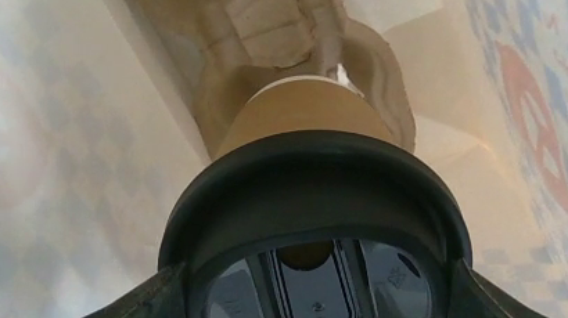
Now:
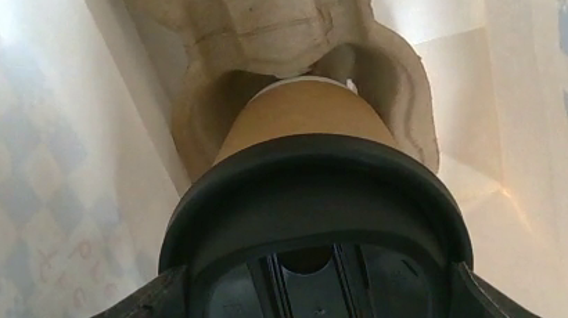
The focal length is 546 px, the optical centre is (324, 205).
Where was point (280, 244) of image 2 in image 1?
moved
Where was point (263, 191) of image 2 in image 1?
moved
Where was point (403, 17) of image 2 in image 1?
[373, 8]
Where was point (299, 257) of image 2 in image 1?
moved
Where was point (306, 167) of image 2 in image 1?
moved
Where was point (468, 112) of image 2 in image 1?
[434, 81]
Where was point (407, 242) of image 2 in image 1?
moved
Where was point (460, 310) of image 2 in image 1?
on the gripper
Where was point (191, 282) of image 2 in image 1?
on the gripper
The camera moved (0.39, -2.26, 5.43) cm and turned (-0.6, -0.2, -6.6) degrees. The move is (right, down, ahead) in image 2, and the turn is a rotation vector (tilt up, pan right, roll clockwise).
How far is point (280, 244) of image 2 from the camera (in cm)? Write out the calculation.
Match in image 1: it moved, so can't triangulate
Depth by eye ≈ 12.2 cm
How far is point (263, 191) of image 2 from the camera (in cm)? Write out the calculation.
Match in image 1: it moved, so can't triangulate
Depth by eye ≈ 13.2 cm
